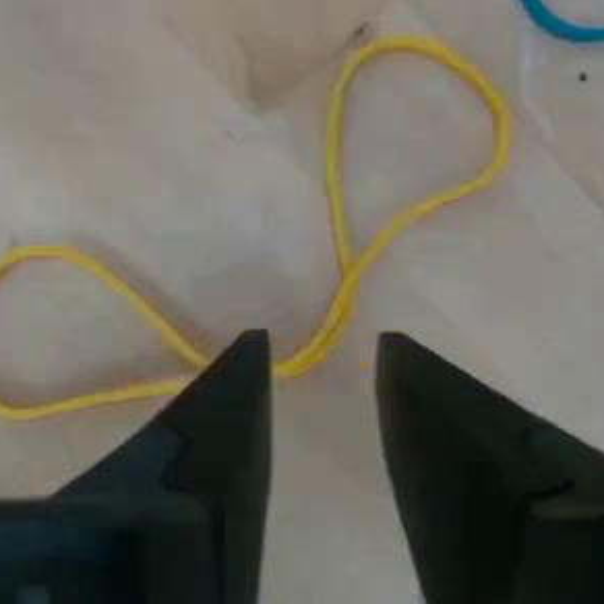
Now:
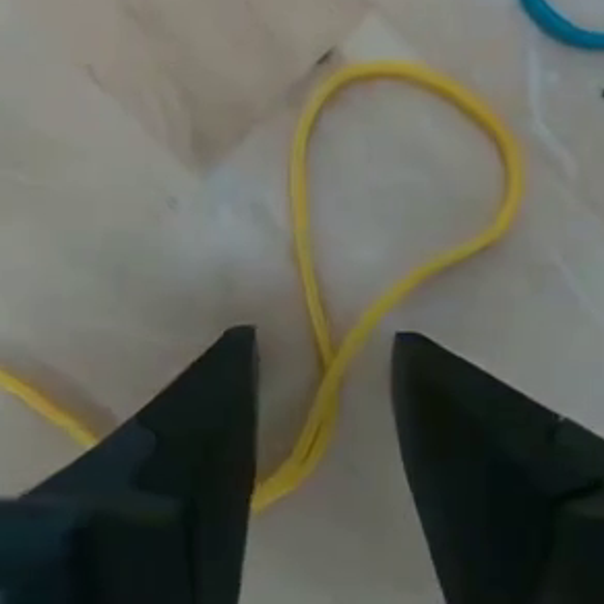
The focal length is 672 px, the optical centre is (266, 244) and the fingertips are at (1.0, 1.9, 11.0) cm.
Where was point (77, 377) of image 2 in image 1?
[151, 266]
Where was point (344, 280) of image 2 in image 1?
[364, 205]
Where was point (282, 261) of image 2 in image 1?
[316, 188]
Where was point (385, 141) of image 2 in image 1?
[404, 101]
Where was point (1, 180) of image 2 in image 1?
[96, 109]
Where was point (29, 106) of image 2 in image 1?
[122, 52]
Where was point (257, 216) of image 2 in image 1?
[298, 152]
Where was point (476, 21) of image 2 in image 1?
[483, 10]
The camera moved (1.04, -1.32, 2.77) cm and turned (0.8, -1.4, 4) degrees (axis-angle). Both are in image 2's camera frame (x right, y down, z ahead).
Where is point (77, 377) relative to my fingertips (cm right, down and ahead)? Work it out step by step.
Match in image 1: (151, 266)
Lens distortion: small
Without the rotation = (151, 266) rotated by (-0.8, 1.4, -4) degrees = (170, 283)
Shift in y = 283 − 377 = -94 px
Pixels from centre = 283 − 244 = 39 px
Depth = (focal length × move down − pixels from centre × move ahead) ÷ shift = (672 × (-1.32) − 39 × 2.77) ÷ (-94) = (-887.04 − 108.03) ÷ (-94) = -995.07 ÷ (-94) = 10.6 cm
Right of the camera = (x − centre x) × depth ÷ focal length = (77 − 266) × 10.6 ÷ 672 = -3.0 cm
Down from the camera = (y − centre y) × depth ÷ focal length = (377 − 244) × 10.6 ÷ 672 = 2.1 cm
Offset = (right, down, depth) − fingertips = (-3.0, 2.1, 10.6) − (1.0, 1.9, 11.0) = (-4.0, 0.2, -0.4) cm
Would the fingertips close on that exact spot? maybe
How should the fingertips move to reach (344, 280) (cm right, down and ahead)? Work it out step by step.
Match in image 1: (364, 205)
Lens distortion: small
Without the rotation = (364, 205) rotated by (-0.8, 1.4, -4) degrees = (378, 207)
Shift in y = 207 − 280 = -73 px
Pixels from centre = 207 − 244 = -37 px
Depth = (focal length × move down − pixels from centre × move ahead) ÷ shift = (672 × (-1.32) − (-37) × 2.77) ÷ (-73) = (-887.04 − (-102.49)) ÷ (-73) = -784.55 ÷ (-73) = 10.7 cm
Right of the camera = (x − centre x) × depth ÷ focal length = (344 − 266) × 10.7 ÷ 672 = 1.2 cm
Down from the camera = (y − centre y) × depth ÷ focal length = (280 − 244) × 10.7 ÷ 672 = 0.6 cm
Offset = (right, down, depth) − fingertips = (1.2, 0.6, 10.7) − (1.0, 1.9, 11.0) = (0.2, -1.3, -0.3) cm
Would the fingertips close on that exact spot? maybe
